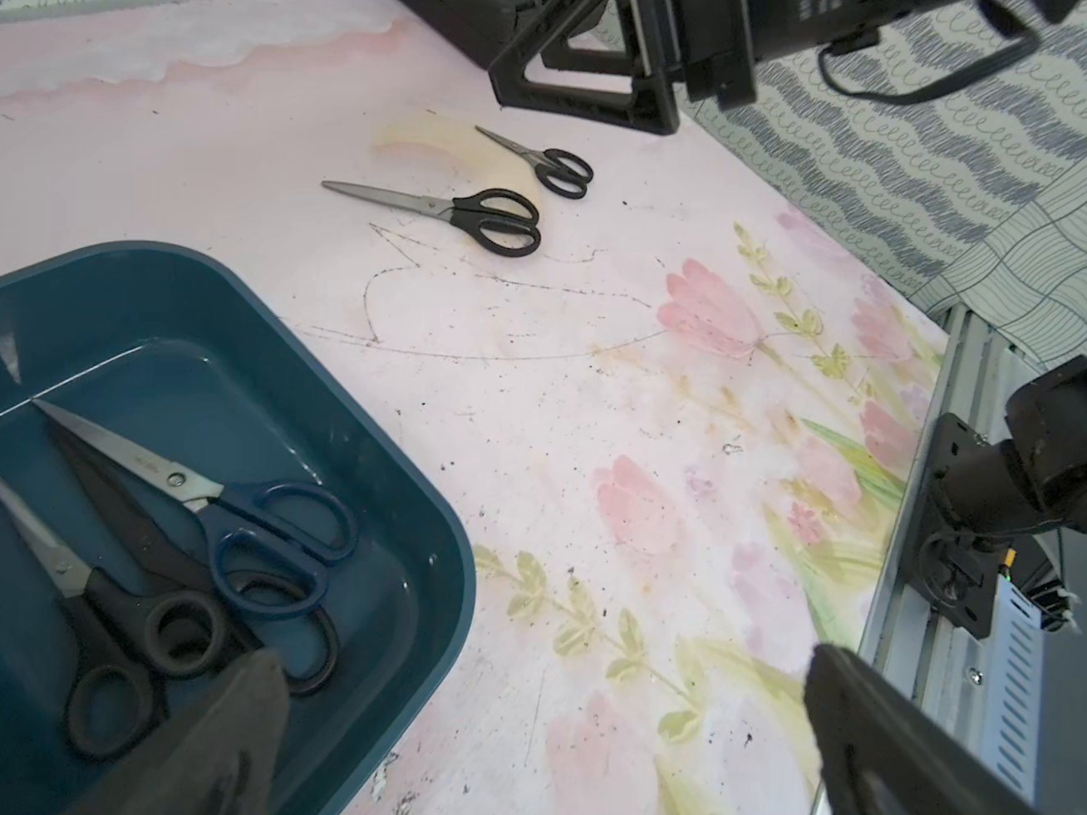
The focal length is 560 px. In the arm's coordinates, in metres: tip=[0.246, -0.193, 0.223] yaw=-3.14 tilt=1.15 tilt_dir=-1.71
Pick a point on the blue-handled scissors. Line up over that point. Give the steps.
Blue-handled scissors: at (231, 506)
Spot straight below the gripper: (410, 774)
Gap right in the picture ~ -0.104 m
Gap up in the picture ~ 0.100 m
Picture right, in the arm's axes = (cos(yaw), sin(yaw)) = (cos(-3.14), sin(-3.14)) = (-1.000, -0.002)
Picture up, in the arm's axes = (-sin(yaw), cos(yaw)) = (0.002, -1.000)
Move = gap right * picture right + gap up * picture up = -0.104 * (-1.000, -0.002) + 0.100 * (0.002, -1.000) = (0.104, -0.100) m
Target = tip + move = (0.246, -0.193) + (0.104, -0.100) = (0.350, -0.293) m
Length of the move = sqrt(0.104**2 + (-0.100)**2) = 0.144 m
Lined up already (within 0.02 m)? 0.144 >= 0.02, so no
